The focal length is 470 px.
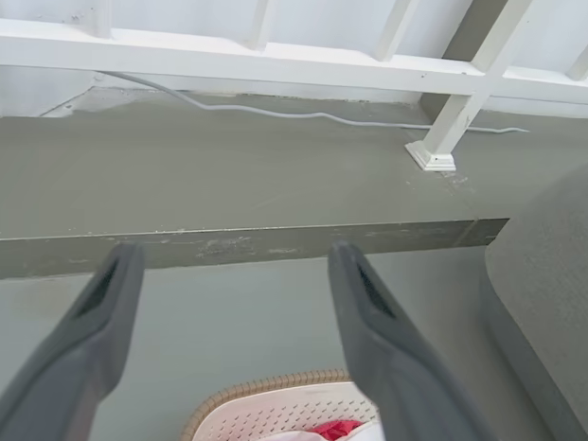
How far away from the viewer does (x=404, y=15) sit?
646mm

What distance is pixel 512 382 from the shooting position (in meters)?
0.678

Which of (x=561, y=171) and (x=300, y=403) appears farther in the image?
(x=561, y=171)

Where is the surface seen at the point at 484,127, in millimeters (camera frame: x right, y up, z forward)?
(401, 200, 1065)

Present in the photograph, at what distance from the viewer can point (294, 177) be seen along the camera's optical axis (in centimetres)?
74.9

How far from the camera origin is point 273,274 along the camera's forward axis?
2.254ft

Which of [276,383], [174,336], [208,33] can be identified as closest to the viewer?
[276,383]

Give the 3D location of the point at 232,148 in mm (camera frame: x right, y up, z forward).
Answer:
(-102, 119, 755)

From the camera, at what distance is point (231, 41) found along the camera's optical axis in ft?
1.971

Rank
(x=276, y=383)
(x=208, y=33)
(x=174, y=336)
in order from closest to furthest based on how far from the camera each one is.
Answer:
(x=276, y=383) < (x=174, y=336) < (x=208, y=33)

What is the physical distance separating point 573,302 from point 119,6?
0.761 meters

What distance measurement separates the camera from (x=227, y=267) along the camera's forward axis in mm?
669

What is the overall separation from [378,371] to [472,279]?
0.788 metres

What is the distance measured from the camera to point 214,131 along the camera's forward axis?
30.33 inches

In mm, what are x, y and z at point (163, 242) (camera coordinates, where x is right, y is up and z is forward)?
(-173, -29, 594)

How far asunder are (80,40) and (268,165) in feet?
1.121

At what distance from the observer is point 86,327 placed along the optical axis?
0.080 m

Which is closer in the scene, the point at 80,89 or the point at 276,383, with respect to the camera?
the point at 276,383

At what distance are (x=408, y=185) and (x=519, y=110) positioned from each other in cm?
50.9

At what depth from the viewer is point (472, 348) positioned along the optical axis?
2.320 feet

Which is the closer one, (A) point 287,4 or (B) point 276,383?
(B) point 276,383

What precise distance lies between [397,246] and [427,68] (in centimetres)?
27.7

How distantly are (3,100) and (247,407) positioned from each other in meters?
0.581
